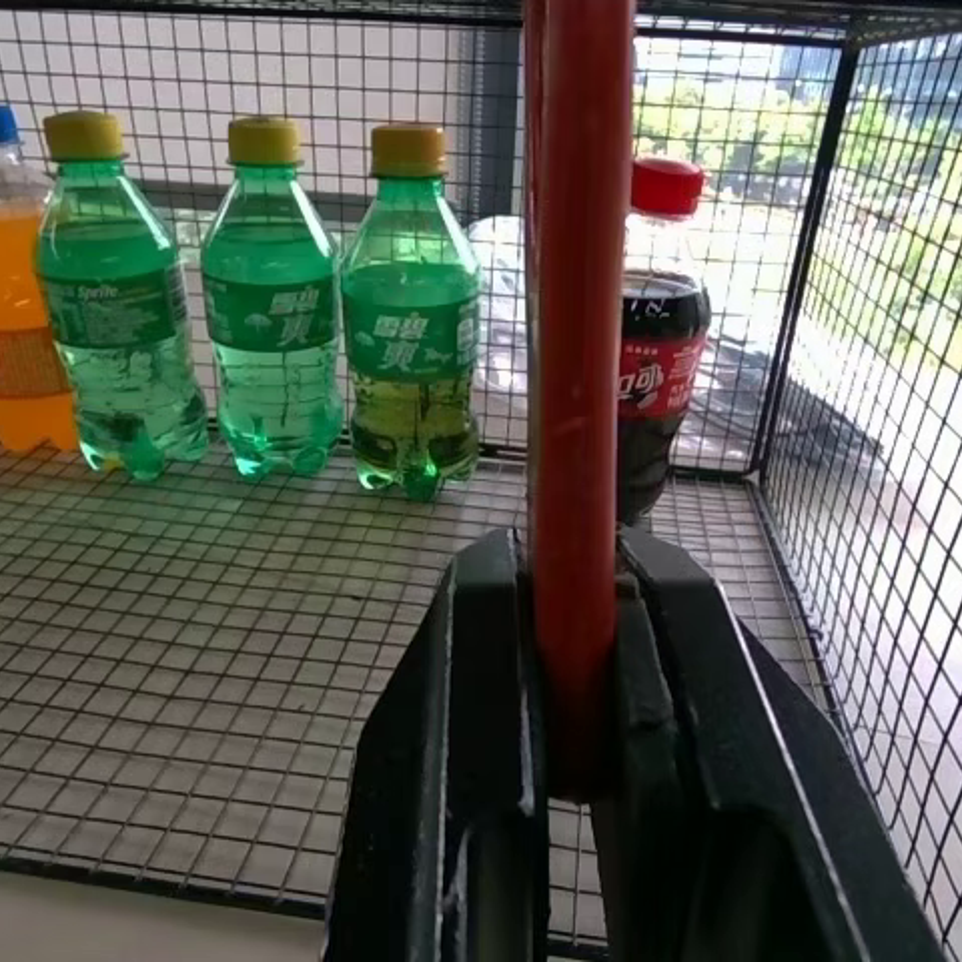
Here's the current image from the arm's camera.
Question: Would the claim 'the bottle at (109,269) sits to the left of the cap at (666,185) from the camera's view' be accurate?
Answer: yes

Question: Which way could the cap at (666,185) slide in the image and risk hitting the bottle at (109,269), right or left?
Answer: left

